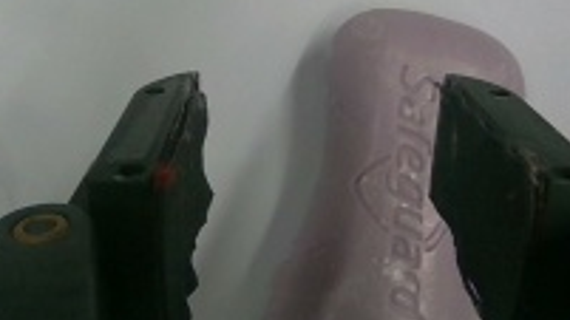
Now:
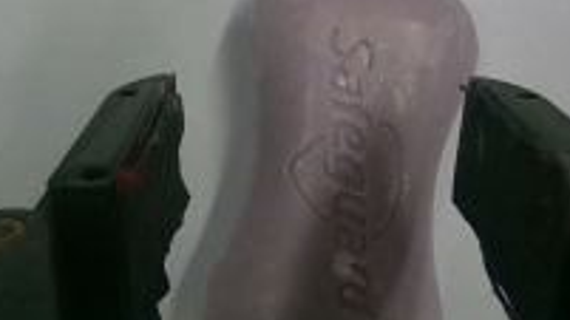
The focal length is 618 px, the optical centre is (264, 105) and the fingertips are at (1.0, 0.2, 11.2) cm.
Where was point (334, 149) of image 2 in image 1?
[397, 169]
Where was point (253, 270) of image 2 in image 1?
[312, 271]
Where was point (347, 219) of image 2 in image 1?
[404, 231]
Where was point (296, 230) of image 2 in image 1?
[356, 237]
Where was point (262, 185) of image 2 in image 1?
[329, 195]
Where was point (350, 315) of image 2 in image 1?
[400, 319]
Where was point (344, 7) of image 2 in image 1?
[413, 48]
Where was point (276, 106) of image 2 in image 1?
[346, 128]
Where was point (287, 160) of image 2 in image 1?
[354, 175]
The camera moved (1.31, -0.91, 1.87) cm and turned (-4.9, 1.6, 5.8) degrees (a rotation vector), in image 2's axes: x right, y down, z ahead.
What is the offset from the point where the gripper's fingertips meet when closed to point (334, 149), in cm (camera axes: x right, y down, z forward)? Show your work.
Match in image 1: (397, 169)
Lens distortion: small
Without the rotation = (397, 169) rotated by (4.9, -1.6, -5.8) degrees = (382, 103)
Shift in x = 382 - 334 = 48 px
Pixels from centre = 382 - 264 = 118 px
Depth = (focal length * move right - pixels from centre * move ahead) / shift = (618 * 1.31 - 118 * 1.87) / 48 = (809.58 - 220.66) / 48 = 588.92 / 48 = 12.3 cm
Right of the camera = (x - centre x) * depth / focal length = (334 - 264) * 12.3 / 618 = 1.4 cm
Down from the camera = (y - centre y) * depth / focal length = (149 - 105) * 12.3 / 618 = 0.9 cm
Offset = (right, down, depth) - fingertips = (1.4, 0.9, 12.3) - (1.0, 0.2, 11.2) = (0.4, 0.7, 1.1) cm
Is that point where the fingertips would close? maybe
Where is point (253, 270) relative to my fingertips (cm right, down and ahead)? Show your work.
Match in image 1: (312, 271)
Lens distortion: small
Without the rotation = (312, 271) rotated by (4.9, -1.6, -5.8) degrees = (307, 211)
Shift in y = 211 - 270 = -59 px
Pixels from centre = 211 - 105 = 106 px
Depth = (focal length * move down - pixels from centre * move ahead) / shift = (618 * (-0.91) - 106 * 1.87) / (-59) = (-562.38 - 198.22) / (-59) = -760.6 / (-59) = 12.9 cm
Right of the camera = (x - centre x) * depth / focal length = (253 - 264) * 12.9 / 618 = -0.2 cm
Down from the camera = (y - centre y) * depth / focal length = (270 - 105) * 12.9 / 618 = 3.4 cm
Offset = (right, down, depth) - fingertips = (-0.2, 3.4, 12.9) - (1.0, 0.2, 11.2) = (-1.2, 3.2, 1.7) cm
Is that point where the fingertips would close? no
